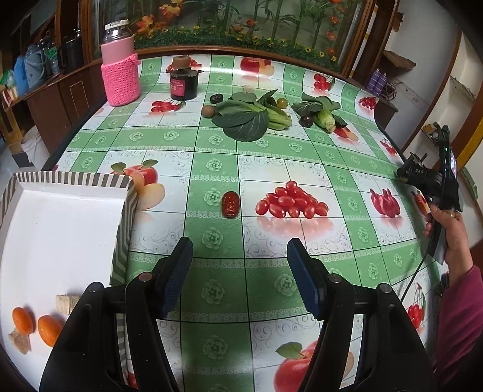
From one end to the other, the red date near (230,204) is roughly 2.8 centimetres.
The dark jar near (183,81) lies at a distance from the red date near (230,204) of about 26.9 centimetres.
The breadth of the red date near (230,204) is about 1.9 centimetres.
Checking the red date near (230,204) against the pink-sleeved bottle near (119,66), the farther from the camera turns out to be the pink-sleeved bottle.
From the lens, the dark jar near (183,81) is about 29.2 centimetres away.
